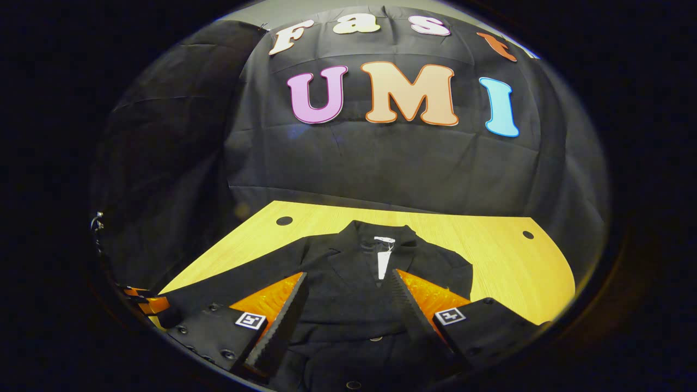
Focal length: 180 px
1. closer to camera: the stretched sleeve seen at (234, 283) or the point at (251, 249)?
stretched sleeve seen at (234, 283)
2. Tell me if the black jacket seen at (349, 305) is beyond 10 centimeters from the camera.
Yes.
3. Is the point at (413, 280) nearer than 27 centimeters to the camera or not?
Yes.
